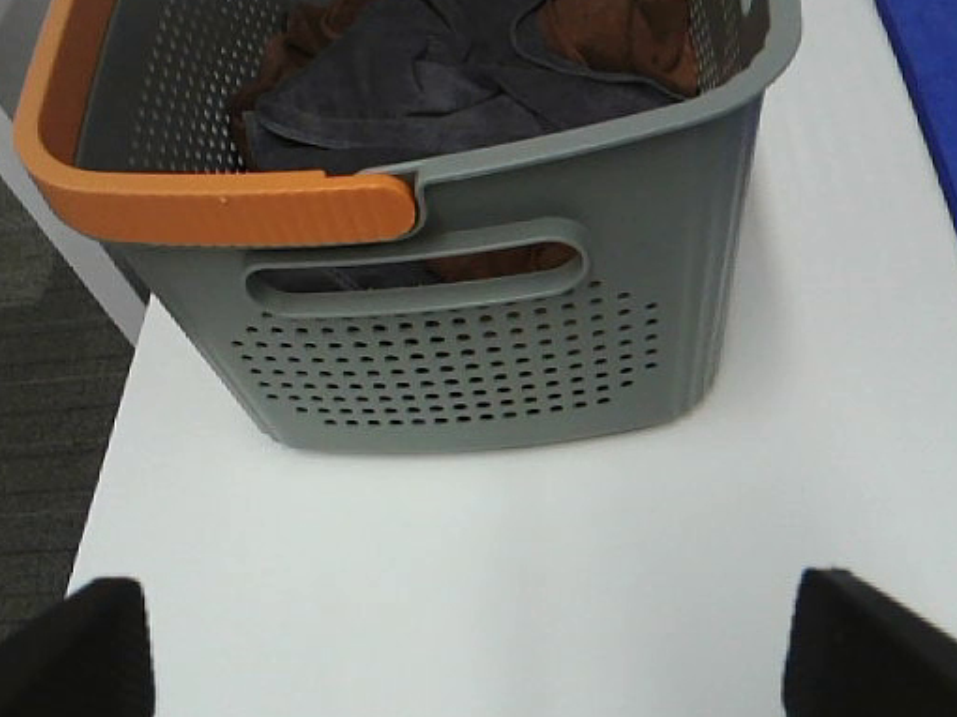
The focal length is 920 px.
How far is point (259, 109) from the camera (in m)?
0.490
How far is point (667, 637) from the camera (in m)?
0.379
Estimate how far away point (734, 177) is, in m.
0.305
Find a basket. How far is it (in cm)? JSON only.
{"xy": [603, 344], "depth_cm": 36.6}
